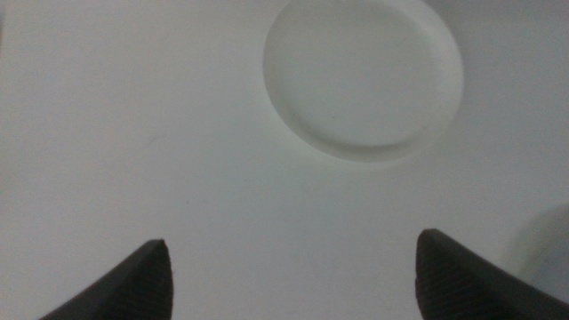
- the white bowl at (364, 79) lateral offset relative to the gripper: right 0.071 m
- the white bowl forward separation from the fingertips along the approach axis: 0.275 m
